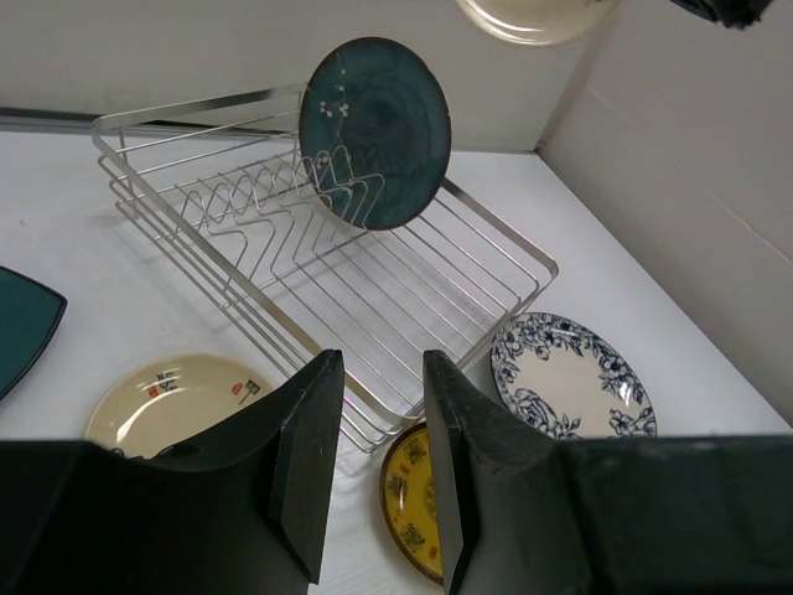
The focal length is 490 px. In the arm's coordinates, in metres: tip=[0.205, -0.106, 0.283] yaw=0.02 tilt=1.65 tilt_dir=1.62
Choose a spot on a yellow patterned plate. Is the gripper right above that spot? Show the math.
Yellow patterned plate: at (405, 477)
Where the gripper would land: (258, 588)
Gap right in the picture ≈ 0.112 m
Gap up in the picture ≈ 0.098 m
Picture right, in the arm's axes = (cos(yaw), sin(yaw)) = (cos(0.02), sin(0.02)) = (1.000, 0.020)
Picture up, in the arm's axes = (-sin(yaw), cos(yaw)) = (-0.020, 1.000)
Move = gap right · picture right + gap up · picture up = 0.112 · (1.000, 0.020) + 0.098 · (-0.020, 1.000) = (0.110, 0.100) m
Target = tip + move = (0.205, -0.106) + (0.110, 0.100) = (0.315, -0.006) m
Length of the move = √(0.110² + 0.100²) = 0.149 m
Lined up (within 0.02 m)? 0.149 ≥ 0.02, so no
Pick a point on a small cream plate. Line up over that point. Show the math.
Small cream plate: at (180, 396)
Where the gripper would land: (258, 588)
Gap right in the picture ≈ -0.094 m
Gap up in the picture ≈ 0.139 m
Picture right, in the arm's axes = (cos(yaw), sin(yaw)) = (cos(0.02), sin(0.02)) = (1.000, 0.020)
Picture up, in the arm's axes = (-sin(yaw), cos(yaw)) = (-0.020, 1.000)
Move = gap right · picture right + gap up · picture up = -0.094 · (1.000, 0.020) + 0.139 · (-0.020, 1.000) = (-0.097, 0.137) m
Target = tip + move = (0.205, -0.106) + (-0.097, 0.137) = (0.108, 0.031) m
Length of the move = √((-0.097)² + 0.137²) = 0.168 m
Lined up to begin with (within 0.02 m)? 0.168 ≥ 0.02, so no
